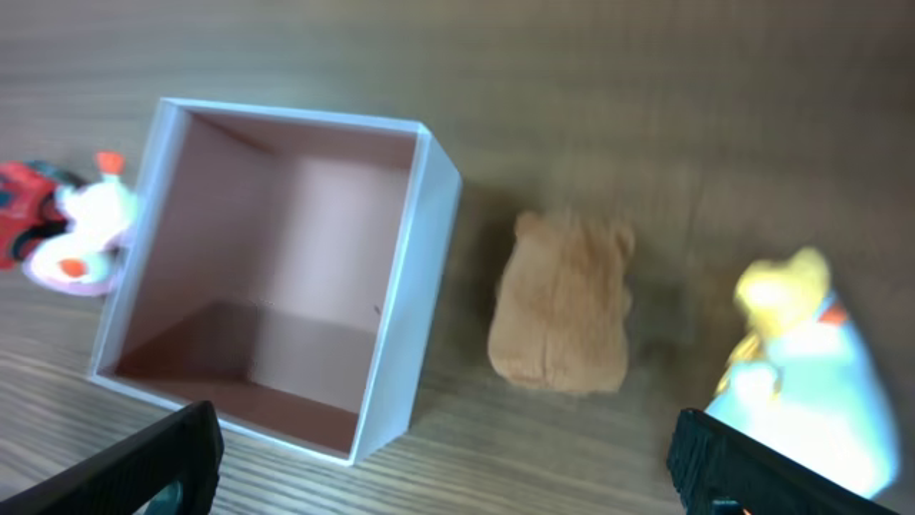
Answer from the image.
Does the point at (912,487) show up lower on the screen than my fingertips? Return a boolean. true
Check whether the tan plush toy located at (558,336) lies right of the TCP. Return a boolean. true
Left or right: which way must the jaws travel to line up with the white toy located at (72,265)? left
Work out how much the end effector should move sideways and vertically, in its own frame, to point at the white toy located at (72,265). left 12.1 inches, down 3.5 inches
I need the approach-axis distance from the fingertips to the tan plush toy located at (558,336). 5.4 inches
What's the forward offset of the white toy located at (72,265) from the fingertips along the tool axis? 10.2 inches
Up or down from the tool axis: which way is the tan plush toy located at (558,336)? down
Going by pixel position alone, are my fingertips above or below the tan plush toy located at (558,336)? below
